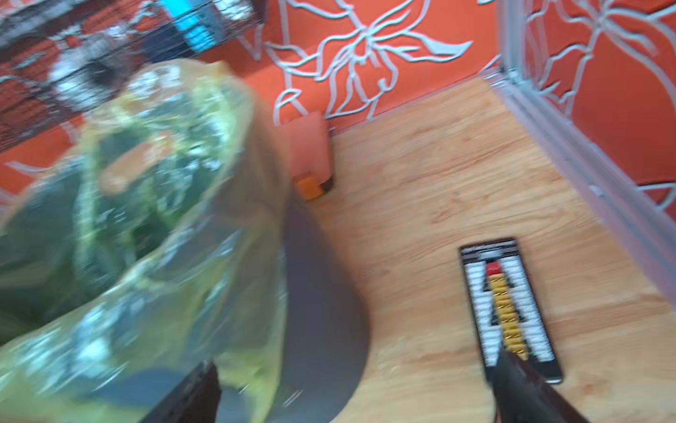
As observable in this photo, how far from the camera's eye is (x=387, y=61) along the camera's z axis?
611 mm

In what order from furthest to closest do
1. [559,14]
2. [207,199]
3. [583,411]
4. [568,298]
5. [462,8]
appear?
1. [462,8]
2. [559,14]
3. [568,298]
4. [583,411]
5. [207,199]

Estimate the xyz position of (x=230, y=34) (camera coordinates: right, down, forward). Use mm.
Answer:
(-148, -229, 440)

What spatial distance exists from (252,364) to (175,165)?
21.0 centimetres

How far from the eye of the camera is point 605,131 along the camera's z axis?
0.431m

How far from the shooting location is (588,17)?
0.384m

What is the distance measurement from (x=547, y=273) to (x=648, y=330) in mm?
91

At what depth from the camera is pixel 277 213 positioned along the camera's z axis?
0.228 m

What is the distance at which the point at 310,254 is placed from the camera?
29.0cm

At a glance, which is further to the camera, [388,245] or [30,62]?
[30,62]

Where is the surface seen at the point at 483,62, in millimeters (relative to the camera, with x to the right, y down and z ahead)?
(298, -284, 621)

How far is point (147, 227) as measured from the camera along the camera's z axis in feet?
1.129

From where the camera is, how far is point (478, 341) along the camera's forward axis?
13.03 inches

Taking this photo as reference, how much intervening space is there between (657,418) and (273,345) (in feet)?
1.027

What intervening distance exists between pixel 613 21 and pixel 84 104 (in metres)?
0.728

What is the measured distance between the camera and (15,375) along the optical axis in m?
0.143

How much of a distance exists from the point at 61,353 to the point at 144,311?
0.102ft

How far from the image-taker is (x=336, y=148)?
64.7 cm

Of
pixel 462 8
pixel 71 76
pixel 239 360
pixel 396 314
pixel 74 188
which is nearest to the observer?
pixel 239 360

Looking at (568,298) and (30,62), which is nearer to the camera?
(568,298)

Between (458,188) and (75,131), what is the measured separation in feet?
2.479

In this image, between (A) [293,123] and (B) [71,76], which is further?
(A) [293,123]

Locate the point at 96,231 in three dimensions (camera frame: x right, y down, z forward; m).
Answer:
(-0.222, 0.016, 0.314)
